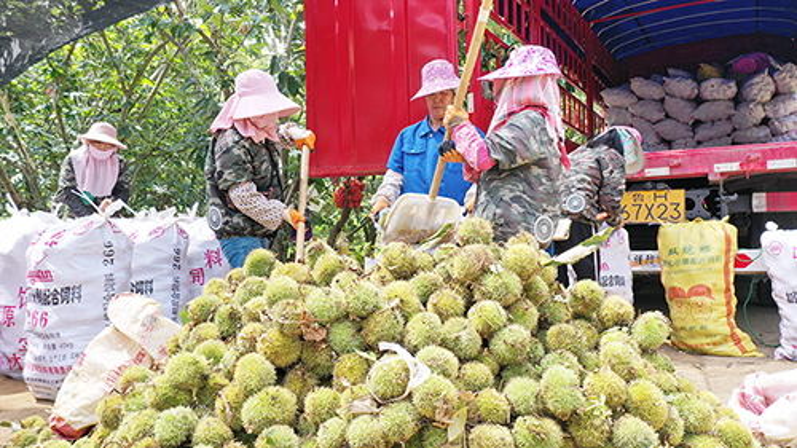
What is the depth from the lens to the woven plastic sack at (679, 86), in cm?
582.8
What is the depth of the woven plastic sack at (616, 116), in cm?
624.6
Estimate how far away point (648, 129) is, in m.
5.965
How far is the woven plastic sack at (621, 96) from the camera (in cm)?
620.7
